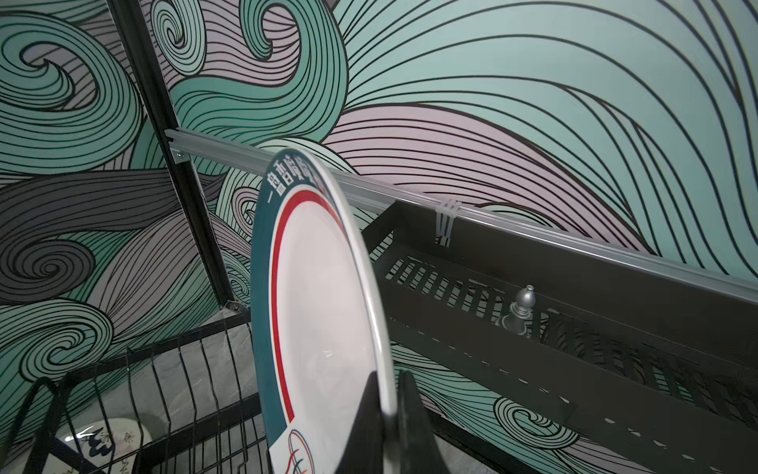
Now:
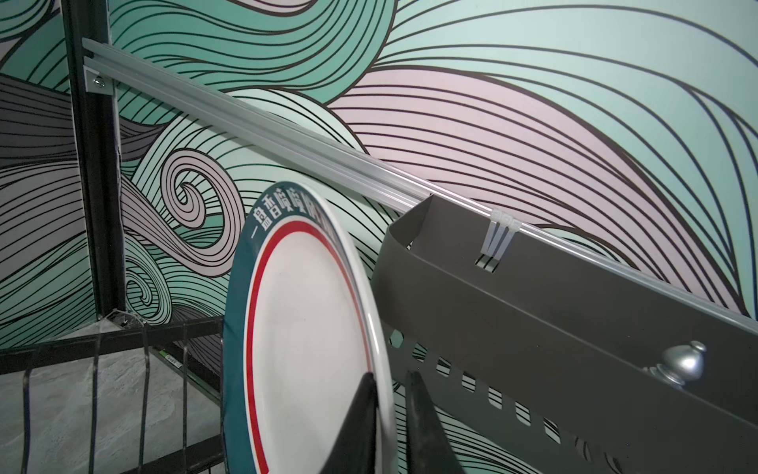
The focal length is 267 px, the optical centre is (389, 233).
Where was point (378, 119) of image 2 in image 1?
[356, 147]
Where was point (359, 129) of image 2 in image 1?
[346, 156]
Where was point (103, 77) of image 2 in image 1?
[182, 153]
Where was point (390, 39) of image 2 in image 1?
[350, 89]
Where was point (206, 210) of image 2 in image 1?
hidden
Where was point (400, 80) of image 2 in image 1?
[364, 116]
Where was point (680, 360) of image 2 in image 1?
[523, 298]
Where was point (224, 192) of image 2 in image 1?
hidden
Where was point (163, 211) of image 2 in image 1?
[239, 231]
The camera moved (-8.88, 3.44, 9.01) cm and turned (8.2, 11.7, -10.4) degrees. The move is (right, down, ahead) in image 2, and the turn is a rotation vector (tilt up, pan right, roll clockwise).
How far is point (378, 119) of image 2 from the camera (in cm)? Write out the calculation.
Match in image 1: (356, 147)
Lens distortion: small
Without the rotation = (356, 147) rotated by (-8.2, -11.7, 10.4) degrees = (314, 175)
Parallax in x = 314 − 378 = -64 px
Pixels from centre = 314 − 389 = -75 px
Depth = (focal length × move right − pixels from centre × move ahead) ÷ parallax = (267 × (-8.88) − (-75) × 9.01) ÷ (-64) = (-2370.96 − (-675.75)) ÷ (-64) = -1695.21 ÷ (-64) = 26.5 cm
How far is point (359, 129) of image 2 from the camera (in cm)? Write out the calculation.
Match in image 1: (346, 156)
Lens distortion: small
Without the rotation = (346, 156) rotated by (-8.2, -11.7, 10.4) degrees = (302, 182)
Parallax in x = 302 − 359 = -57 px
Pixels from centre = 302 − 389 = -87 px
Depth = (focal length × move right − pixels from centre × move ahead) ÷ parallax = (267 × (-8.88) − (-87) × 9.01) ÷ (-57) = (-2370.96 − (-783.87)) ÷ (-57) = -1587.09 ÷ (-57) = 27.8 cm
